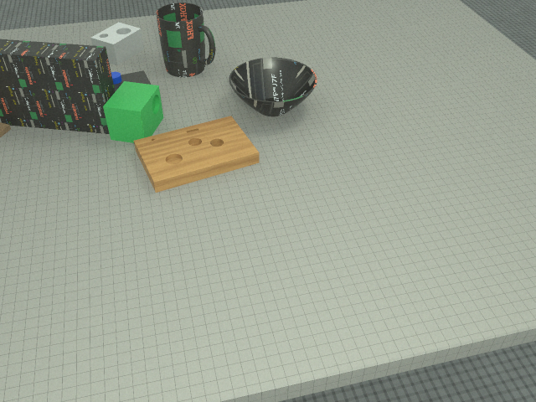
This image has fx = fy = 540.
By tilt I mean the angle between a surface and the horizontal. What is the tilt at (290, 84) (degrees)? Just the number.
49

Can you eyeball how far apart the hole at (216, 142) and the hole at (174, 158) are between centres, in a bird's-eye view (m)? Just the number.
0.067

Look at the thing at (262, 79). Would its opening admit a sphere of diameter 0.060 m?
Yes

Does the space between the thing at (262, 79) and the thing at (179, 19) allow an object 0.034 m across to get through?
Yes

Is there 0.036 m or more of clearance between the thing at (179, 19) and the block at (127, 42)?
Yes

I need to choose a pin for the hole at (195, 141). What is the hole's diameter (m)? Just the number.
0.019

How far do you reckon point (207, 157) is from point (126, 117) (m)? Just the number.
0.133

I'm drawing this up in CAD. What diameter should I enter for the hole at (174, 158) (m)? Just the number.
0.023

